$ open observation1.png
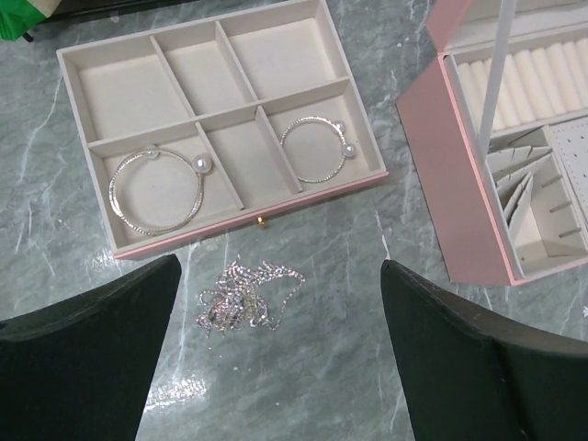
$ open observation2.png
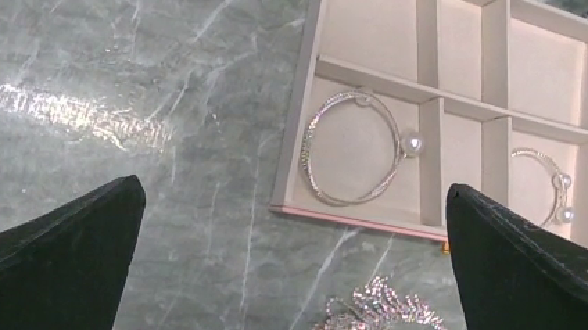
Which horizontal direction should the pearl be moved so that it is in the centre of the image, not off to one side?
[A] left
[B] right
A
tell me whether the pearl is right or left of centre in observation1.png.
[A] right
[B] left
B
